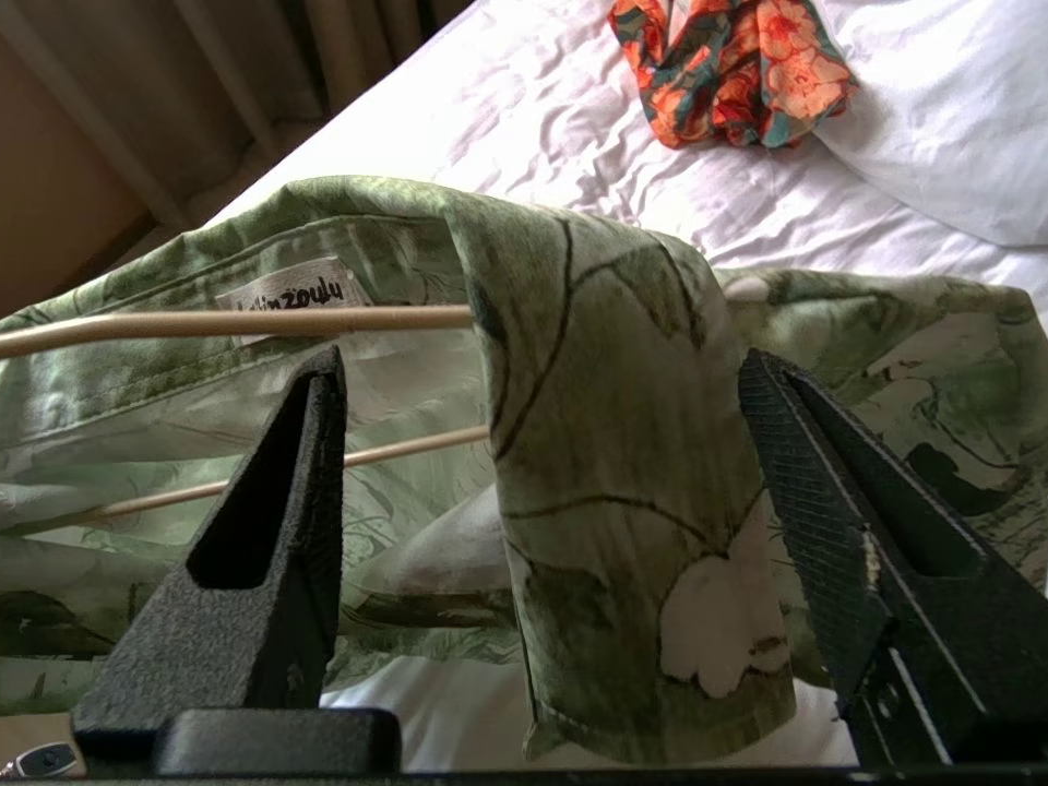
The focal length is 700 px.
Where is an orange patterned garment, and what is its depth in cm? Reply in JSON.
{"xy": [738, 67], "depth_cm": 86.9}
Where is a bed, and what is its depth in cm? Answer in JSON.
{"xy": [730, 204], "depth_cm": 90.6}
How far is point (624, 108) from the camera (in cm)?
98.4
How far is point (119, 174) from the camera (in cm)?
178.7
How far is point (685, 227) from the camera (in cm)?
89.6
